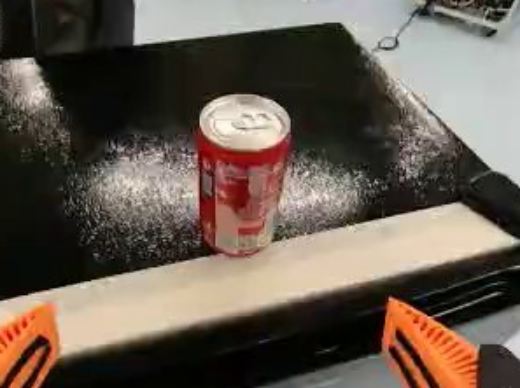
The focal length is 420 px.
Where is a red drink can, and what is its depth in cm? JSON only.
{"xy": [240, 196], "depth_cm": 26.4}
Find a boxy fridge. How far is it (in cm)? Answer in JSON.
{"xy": [116, 117], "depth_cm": 42.9}
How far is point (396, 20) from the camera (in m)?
2.50
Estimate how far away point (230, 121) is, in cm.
25.4
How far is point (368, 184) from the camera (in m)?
0.37
